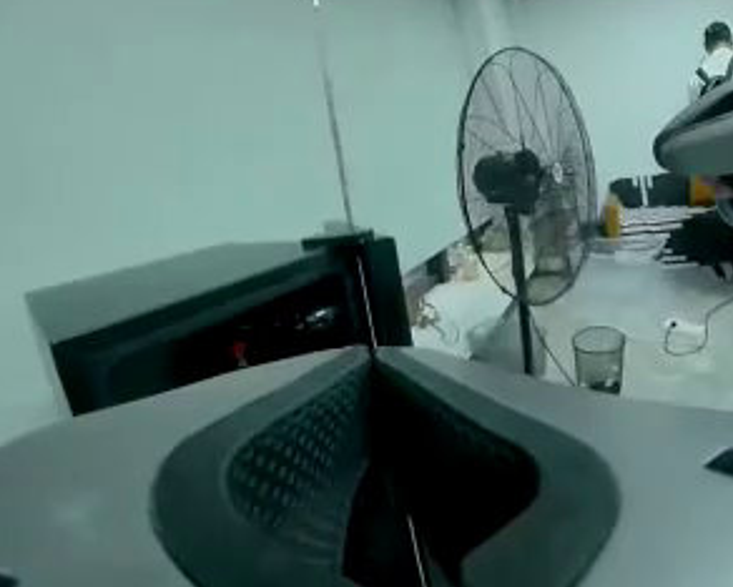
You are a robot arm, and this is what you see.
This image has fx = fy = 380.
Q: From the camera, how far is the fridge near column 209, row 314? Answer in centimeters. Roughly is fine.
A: 37 centimeters
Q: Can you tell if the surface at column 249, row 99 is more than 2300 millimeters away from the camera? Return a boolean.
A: false
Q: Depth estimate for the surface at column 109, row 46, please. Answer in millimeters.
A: 682 millimeters
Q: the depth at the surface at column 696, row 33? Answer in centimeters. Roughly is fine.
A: 199 centimeters
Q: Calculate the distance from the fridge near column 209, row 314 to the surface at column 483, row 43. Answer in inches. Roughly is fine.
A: 111 inches
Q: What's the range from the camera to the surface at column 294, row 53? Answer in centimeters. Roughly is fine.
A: 116 centimeters
